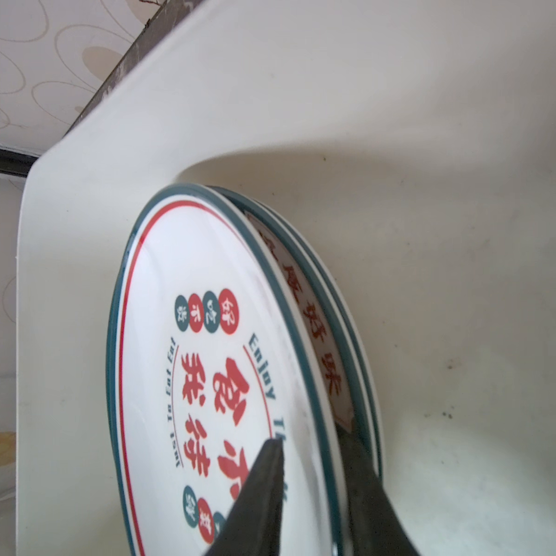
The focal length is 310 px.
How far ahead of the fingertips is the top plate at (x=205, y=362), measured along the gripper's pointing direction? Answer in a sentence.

The forward offset of the top plate at (x=205, y=362) from the gripper's fingertips along the approach axis is 0.058 m.

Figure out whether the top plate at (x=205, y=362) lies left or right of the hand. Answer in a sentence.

Relative to the end effector, the top plate at (x=205, y=362) falls on the left.

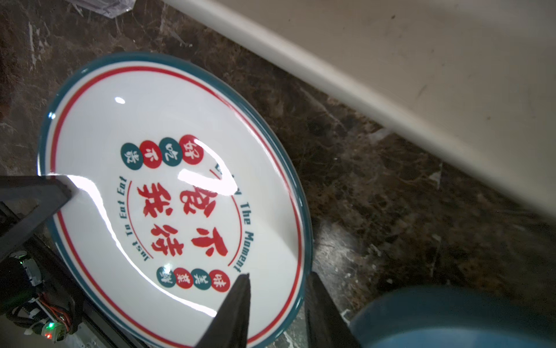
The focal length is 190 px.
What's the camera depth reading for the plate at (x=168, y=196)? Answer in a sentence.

From the viewpoint of this photo, the plate at (x=168, y=196) is 0.140 m away.

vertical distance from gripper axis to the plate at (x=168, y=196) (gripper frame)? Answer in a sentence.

To line the gripper up with the plate at (x=168, y=196) in its own frame, it must move 0.010 m up.

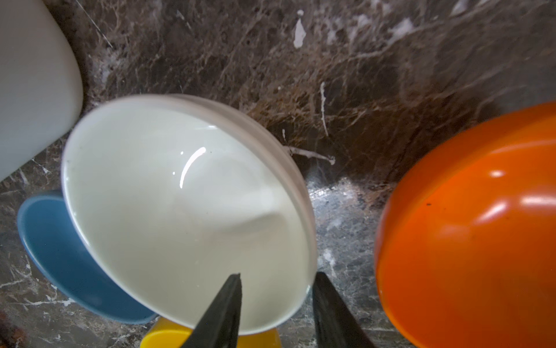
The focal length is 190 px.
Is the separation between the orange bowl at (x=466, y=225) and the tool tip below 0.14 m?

yes

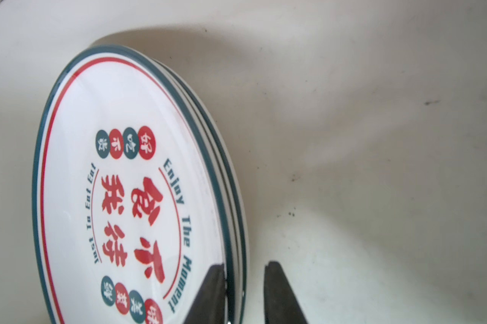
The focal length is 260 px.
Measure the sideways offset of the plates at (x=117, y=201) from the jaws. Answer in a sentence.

Taken left-right from the claw, the plates at (x=117, y=201) are located 0.082 m to the left.

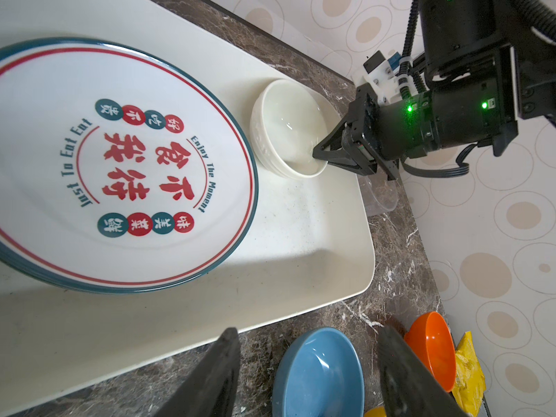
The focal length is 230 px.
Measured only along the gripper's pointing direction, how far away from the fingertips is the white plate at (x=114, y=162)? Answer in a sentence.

The forward distance from the fingertips along the gripper's axis to the white plate at (x=114, y=162) is 0.128 m.

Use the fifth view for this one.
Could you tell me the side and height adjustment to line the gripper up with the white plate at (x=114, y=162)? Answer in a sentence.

Centering the claw on the white plate at (x=114, y=162) means moving it 0.156 m to the left and 0.033 m up.

